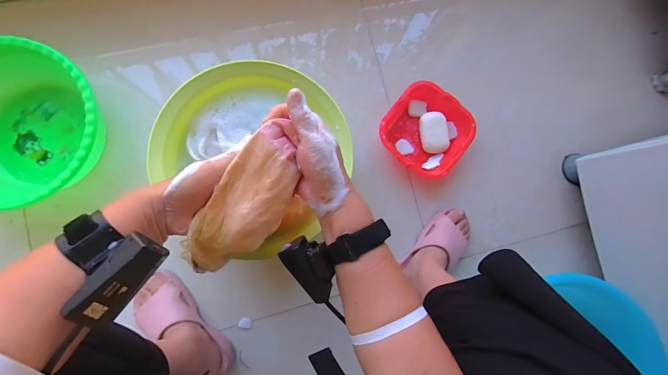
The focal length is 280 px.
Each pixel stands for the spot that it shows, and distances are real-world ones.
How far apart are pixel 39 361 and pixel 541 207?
0.854 meters

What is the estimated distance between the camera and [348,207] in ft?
0.953

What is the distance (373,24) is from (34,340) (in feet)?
4.106

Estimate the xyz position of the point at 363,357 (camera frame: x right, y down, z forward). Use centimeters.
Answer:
(3.0, 17.1, 28.6)

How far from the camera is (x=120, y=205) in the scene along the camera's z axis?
0.254 meters

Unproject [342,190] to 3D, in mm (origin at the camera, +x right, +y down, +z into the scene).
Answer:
(9, 3, 291)

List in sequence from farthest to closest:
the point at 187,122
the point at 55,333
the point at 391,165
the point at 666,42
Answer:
the point at 666,42, the point at 391,165, the point at 187,122, the point at 55,333

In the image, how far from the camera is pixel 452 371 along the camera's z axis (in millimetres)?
256

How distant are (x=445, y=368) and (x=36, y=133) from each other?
2.752ft

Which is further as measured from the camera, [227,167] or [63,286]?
[227,167]

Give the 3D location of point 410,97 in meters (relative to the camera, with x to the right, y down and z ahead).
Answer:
(0.177, -0.208, 0.656)

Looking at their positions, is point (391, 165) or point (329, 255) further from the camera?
point (391, 165)

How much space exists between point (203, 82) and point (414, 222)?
518 mm

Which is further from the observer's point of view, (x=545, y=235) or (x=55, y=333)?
(x=545, y=235)

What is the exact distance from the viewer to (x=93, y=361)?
291 mm

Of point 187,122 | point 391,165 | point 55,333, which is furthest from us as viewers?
point 391,165

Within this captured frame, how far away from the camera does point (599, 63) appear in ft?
2.891

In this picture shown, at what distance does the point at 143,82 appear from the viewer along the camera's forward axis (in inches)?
40.87

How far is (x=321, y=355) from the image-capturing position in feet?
1.321

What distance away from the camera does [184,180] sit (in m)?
0.269

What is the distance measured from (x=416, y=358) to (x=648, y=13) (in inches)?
44.17

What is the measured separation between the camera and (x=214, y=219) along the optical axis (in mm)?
294

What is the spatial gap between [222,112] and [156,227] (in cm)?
33.3
